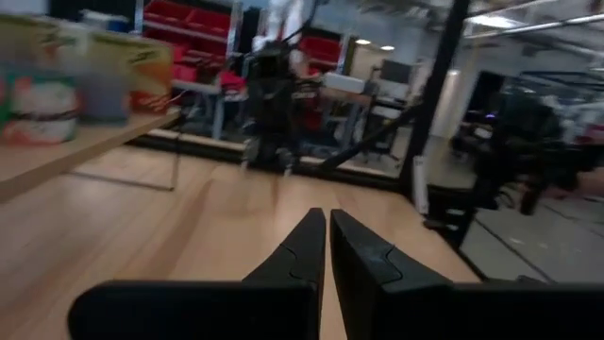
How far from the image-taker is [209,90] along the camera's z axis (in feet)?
9.537

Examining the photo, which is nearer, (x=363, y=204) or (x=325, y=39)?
(x=363, y=204)

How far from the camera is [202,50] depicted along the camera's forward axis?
3.680 metres

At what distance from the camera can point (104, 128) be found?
0.330m

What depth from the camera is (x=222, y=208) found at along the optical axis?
1.748 feet

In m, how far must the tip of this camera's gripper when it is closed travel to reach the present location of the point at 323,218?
0.014

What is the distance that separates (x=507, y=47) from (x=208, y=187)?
5.508m

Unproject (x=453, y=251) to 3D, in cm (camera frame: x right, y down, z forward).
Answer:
(27.8, 14.6, 56.6)

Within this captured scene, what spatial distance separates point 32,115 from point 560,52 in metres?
6.027

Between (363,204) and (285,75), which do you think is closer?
(285,75)

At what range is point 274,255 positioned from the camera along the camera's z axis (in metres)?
0.071

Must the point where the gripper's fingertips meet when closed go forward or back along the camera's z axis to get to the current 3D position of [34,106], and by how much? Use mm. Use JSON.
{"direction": "forward", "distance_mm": 131}

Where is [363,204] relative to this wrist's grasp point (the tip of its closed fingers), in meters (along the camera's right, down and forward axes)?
(0.124, 0.051, 0.582)

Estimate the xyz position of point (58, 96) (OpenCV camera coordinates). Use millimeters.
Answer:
(-205, -64, 251)

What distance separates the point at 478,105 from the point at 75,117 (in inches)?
218.46

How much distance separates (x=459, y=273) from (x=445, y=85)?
0.447 metres

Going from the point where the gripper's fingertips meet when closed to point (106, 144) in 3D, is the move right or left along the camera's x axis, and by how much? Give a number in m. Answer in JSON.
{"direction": "left", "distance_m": 0.204}

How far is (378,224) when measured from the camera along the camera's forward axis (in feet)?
1.997

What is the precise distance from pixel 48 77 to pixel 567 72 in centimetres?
605.2

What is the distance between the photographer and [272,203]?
0.593m

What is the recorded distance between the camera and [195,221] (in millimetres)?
471

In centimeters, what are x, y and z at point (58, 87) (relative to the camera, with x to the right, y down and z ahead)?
(-20.3, -7.1, 24.9)

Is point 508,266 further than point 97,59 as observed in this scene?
Yes

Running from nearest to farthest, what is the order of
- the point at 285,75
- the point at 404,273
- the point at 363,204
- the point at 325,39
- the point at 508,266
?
the point at 404,273
the point at 285,75
the point at 363,204
the point at 508,266
the point at 325,39

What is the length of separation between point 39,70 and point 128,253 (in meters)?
0.220

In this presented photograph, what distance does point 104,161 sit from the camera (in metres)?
0.609

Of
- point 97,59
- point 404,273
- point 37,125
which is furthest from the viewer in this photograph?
point 97,59
